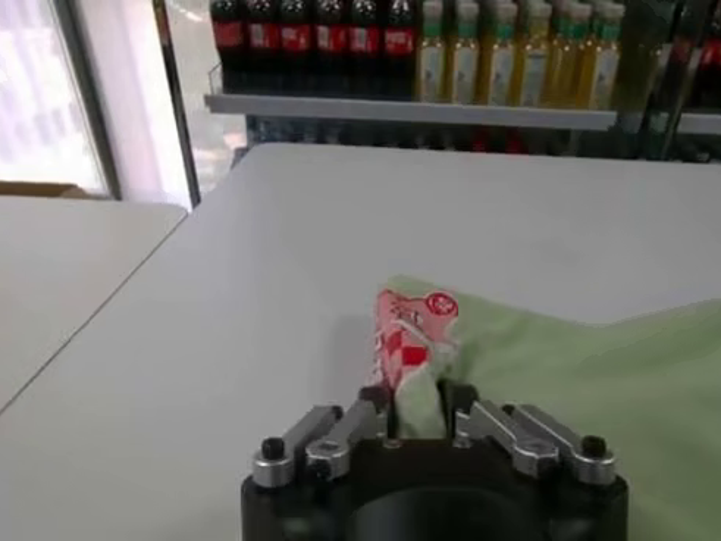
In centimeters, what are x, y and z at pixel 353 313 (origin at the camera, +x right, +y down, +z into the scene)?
(-0.4, 2.7, 30.6)

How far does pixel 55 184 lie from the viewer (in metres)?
1.921

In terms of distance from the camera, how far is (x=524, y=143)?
46.96 inches

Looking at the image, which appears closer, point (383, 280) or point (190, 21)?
point (383, 280)

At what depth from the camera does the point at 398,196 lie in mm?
457

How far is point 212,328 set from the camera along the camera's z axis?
0.293 m

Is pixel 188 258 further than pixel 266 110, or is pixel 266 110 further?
pixel 266 110

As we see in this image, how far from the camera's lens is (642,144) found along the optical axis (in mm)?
946

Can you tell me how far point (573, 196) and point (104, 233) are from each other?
415 mm

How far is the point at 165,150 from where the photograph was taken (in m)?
1.832

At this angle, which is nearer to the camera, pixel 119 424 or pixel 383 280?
pixel 119 424

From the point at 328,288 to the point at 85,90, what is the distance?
5.820 ft

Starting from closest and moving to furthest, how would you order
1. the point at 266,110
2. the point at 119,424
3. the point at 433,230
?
the point at 119,424
the point at 433,230
the point at 266,110

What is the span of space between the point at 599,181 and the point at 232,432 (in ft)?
1.446

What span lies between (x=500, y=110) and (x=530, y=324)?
84.9 cm

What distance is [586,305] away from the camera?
0.314 m

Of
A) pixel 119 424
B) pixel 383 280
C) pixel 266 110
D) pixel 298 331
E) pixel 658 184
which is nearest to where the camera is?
pixel 119 424

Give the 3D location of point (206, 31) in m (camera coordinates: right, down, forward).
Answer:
(-0.461, -0.716, 1.488)

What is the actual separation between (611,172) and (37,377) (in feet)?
1.753

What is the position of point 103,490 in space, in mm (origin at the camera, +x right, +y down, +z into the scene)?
(-106, 91, 204)

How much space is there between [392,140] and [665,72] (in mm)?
622

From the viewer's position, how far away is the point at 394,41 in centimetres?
99.1

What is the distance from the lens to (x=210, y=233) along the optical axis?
1.287 feet
